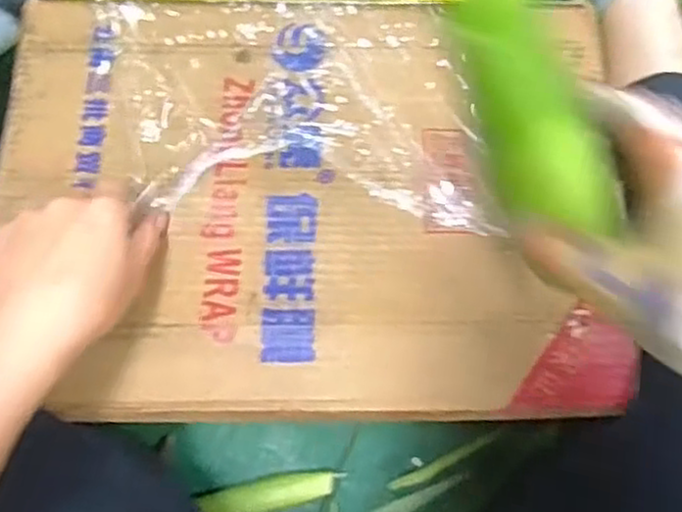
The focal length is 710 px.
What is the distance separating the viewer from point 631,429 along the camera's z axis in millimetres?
455

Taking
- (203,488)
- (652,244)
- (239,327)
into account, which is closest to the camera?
(652,244)

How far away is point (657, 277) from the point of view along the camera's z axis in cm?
29.2

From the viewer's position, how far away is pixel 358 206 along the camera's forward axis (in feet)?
1.606

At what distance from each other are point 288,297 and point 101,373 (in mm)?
124

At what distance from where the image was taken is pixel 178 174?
49.1 cm

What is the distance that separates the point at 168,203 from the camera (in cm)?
48.7

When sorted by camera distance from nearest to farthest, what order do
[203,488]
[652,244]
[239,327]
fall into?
[652,244], [239,327], [203,488]

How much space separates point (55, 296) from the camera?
1.291ft

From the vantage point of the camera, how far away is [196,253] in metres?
0.486

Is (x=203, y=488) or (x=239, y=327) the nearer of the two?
(x=239, y=327)

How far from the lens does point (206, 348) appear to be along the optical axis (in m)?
0.471

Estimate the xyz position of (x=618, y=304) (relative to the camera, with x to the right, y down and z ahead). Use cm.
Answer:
(11.7, 1.9, 29.5)

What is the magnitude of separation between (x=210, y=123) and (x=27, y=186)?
5.00 inches

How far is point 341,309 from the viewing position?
479 mm

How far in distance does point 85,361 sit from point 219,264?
100 millimetres

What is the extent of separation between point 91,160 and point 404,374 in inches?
10.23

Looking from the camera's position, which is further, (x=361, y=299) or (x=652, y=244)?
(x=361, y=299)

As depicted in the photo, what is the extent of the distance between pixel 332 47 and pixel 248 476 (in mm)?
374

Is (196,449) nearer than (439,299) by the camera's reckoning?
No

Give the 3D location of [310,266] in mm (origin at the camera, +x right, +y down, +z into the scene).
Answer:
(-20, 4, 486)

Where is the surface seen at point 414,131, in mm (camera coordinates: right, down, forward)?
(53, -90, 498)

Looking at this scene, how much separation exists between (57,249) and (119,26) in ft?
0.650
